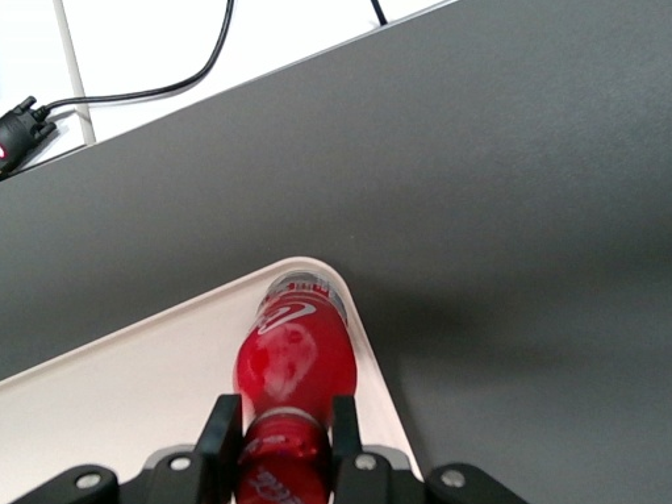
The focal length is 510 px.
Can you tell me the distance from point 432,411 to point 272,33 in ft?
0.92

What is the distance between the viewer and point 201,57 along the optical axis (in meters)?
0.37

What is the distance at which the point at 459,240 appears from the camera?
1.035 ft

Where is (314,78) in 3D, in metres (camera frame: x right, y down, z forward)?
(-0.014, -0.117, 0.340)

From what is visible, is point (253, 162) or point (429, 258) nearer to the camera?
point (429, 258)

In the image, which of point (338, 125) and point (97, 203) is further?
point (97, 203)

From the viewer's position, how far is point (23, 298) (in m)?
0.36

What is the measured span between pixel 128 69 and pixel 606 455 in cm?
41.4

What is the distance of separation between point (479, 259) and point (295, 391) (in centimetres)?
18.3

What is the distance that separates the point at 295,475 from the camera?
129mm

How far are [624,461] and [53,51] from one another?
19.22 inches

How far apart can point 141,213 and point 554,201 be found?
10.71 inches

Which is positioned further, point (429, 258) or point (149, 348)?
point (149, 348)

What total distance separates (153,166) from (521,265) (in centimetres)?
25.5

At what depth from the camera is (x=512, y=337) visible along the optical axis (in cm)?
30.6

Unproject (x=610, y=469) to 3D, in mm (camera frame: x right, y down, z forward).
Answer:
(155, 122, 291)

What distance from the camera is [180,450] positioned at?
0.12 meters

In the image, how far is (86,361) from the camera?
1.146ft

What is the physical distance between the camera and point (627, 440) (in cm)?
29.1

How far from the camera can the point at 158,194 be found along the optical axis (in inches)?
13.87

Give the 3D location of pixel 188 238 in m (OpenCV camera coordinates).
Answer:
(-0.102, -0.009, 0.345)
